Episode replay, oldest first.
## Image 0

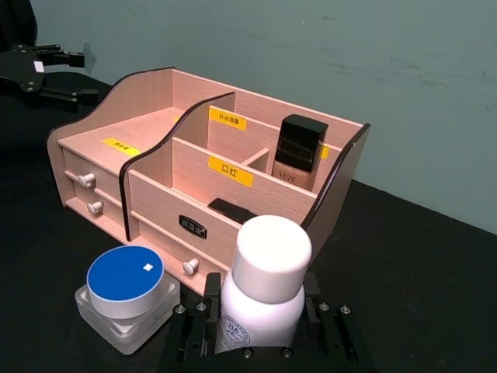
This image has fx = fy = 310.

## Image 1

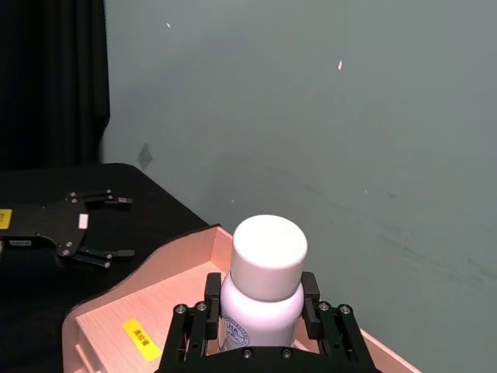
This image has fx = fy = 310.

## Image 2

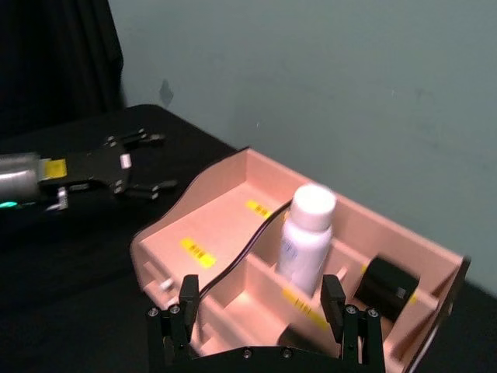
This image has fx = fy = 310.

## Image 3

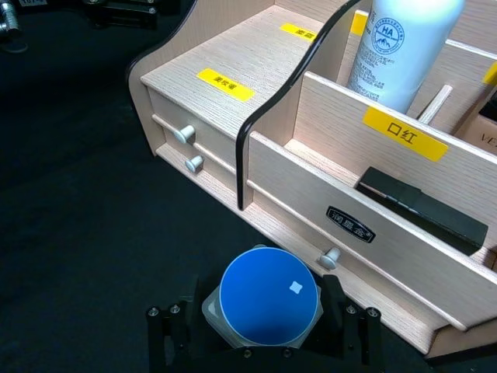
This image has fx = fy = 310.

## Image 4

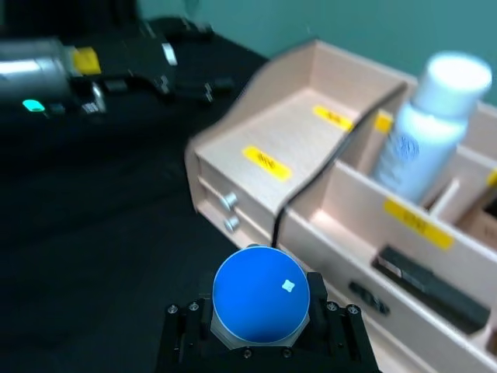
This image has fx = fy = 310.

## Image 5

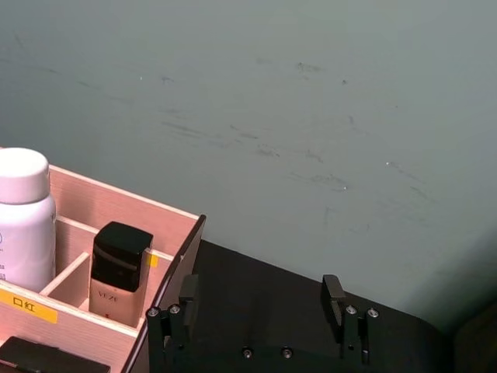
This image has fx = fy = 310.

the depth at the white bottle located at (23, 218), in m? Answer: 0.203m
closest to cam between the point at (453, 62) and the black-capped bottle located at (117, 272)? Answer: The black-capped bottle located at (117, 272)
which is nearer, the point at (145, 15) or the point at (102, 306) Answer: The point at (102, 306)
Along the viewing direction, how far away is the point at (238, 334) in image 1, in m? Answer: 0.139m
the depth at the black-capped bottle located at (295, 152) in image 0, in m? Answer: 0.274m
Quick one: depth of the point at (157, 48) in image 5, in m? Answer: 0.393m
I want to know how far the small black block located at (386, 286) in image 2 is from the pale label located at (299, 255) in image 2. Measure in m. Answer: 0.071m
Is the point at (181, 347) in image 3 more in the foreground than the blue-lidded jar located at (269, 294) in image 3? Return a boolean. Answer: True
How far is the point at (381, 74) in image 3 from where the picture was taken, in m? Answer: 0.176m
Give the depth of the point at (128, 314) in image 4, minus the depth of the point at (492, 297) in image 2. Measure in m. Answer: -0.138m
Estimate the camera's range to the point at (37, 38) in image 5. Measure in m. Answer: 0.420m
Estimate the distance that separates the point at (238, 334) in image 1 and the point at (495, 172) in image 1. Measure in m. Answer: 0.334m
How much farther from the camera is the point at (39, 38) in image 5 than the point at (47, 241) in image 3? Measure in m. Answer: 0.179m
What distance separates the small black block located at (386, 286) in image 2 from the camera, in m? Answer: 0.236m
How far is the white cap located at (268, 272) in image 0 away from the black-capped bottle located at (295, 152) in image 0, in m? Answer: 0.170m
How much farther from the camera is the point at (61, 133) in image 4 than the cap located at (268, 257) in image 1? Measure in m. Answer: 0.303m
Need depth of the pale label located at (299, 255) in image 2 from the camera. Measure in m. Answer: 0.261m
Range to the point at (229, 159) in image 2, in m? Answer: 0.393m
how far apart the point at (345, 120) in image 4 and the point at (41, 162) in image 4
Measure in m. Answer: 0.376m
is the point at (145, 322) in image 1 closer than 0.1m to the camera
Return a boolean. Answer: False
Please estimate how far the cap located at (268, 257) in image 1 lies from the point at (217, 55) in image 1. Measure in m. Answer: 0.532m
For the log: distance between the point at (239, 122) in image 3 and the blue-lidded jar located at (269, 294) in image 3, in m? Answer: 0.111m
